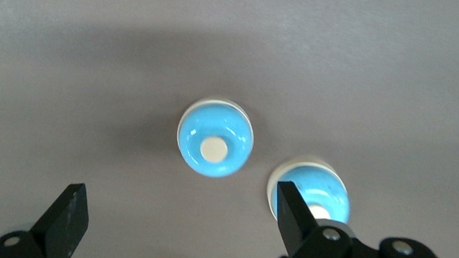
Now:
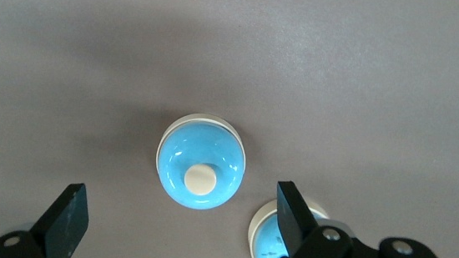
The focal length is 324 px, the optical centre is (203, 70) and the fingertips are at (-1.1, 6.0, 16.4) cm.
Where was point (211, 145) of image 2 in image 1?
[219, 120]
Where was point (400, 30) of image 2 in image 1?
out of view
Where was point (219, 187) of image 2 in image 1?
[231, 154]
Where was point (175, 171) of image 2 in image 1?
[193, 146]
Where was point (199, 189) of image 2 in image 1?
[215, 158]
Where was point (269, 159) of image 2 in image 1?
[274, 128]
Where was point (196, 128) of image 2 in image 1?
[206, 109]
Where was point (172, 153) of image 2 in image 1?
[188, 132]
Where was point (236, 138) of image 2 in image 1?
[241, 113]
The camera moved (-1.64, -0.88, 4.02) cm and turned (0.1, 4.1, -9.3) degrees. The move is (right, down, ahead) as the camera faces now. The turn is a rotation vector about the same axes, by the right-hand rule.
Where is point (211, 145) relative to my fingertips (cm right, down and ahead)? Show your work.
Same point in image 1: (219, 120)
Lens distortion: small
With the camera's turn undone = (219, 120) rotated by (-0.1, -4.1, 9.3) degrees = (188, 121)
Parallax in y = 121 - 145 = -24 px
Pixels from centre = 121 - 70 = 51 px
Depth = (focal length * move down - pixels from centre * move ahead) / parallax = (324 * (-0.88) - 51 * 4.02) / (-24) = (-285.12 - 205.02) / (-24) = -490.14 / (-24) = 20.4 cm
Right of the camera = (x - centre x) * depth / focal length = (211 - 203) * 20.4 / 324 = 0.5 cm
Down from the camera = (y - centre y) * depth / focal length = (145 - 70) * 20.4 / 324 = 4.7 cm
Offset = (right, down, depth) - fingertips = (0.5, 4.7, 20.4) - (-1.1, 6.0, 16.4) = (1.6, -1.3, 4.0) cm
If I closed now, would that point be between the fingertips? no
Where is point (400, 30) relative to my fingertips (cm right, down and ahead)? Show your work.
Same point in image 1: out of view, so can't triangulate
Depth by eye: about 22.3 cm
Right of the camera = (x - centre x) * depth / focal length = (400 - 203) * 22.3 / 324 = 13.6 cm
Down from the camera = (y - centre y) * depth / focal length = (30 - 70) * 22.3 / 324 = -2.8 cm
Offset = (right, down, depth) - fingertips = (13.6, -2.8, 22.3) - (-1.1, 6.0, 16.4) = (14.7, -8.8, 5.9) cm
If I closed now, would that point be between the fingertips? no
